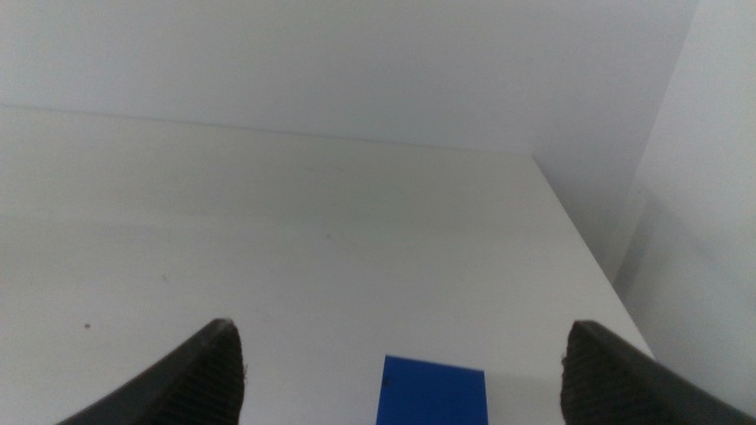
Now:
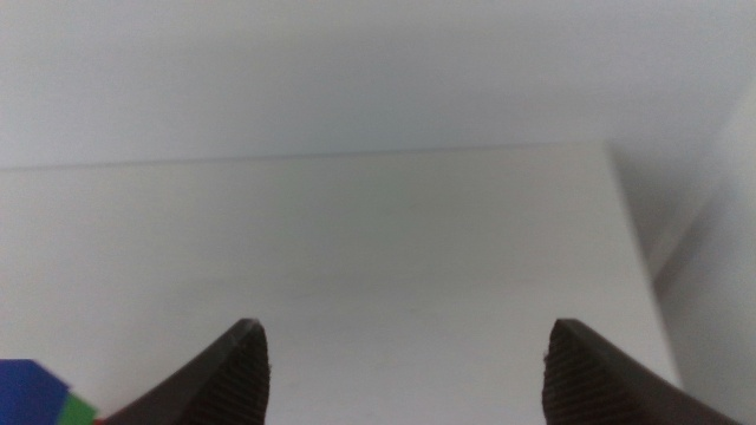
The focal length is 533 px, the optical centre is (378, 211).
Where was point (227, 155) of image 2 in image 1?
[150, 113]
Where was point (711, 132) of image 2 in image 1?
[636, 157]
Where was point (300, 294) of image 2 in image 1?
[201, 210]
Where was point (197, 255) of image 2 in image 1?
[87, 167]
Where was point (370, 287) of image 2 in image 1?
[286, 214]
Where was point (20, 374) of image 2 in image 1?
out of view
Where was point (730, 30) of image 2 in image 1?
[649, 38]
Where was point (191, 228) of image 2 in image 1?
[89, 148]
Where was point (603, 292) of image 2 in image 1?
[542, 244]
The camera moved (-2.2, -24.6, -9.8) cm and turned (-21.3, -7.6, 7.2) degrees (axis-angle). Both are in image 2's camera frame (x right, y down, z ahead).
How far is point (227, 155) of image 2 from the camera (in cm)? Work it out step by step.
Same point in image 1: (150, 113)
Lens distortion: small
Without the rotation = (150, 113) rotated by (21.3, 7.6, -7.2) degrees = (181, -76)
Parallax in y = -76 - 155 = -231 px
Pixels from centre = -76 - 211 = -287 px
Depth = (focal length * move down - pixels from centre * move ahead) / parallax = (533 * (-24.6) - (-287) * (-9.8)) / (-231) = (-13111.8 - 2812.6) / (-231) = -15924.4 / (-231) = 68.9 cm
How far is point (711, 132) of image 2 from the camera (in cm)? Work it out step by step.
Same point in image 1: (636, 157)
Lens distortion: small
Without the rotation = (636, 157) rotated by (21.3, 7.6, -7.2) degrees = (749, -123)
Parallax in y = -123 - 132 = -255 px
Pixels from centre = -123 - 211 = -334 px
Depth = (focal length * move down - pixels from centre * move ahead) / parallax = (533 * (-24.6) - (-334) * (-9.8)) / (-255) = (-13111.8 - 3273.2) / (-255) = -16385 / (-255) = 64.3 cm
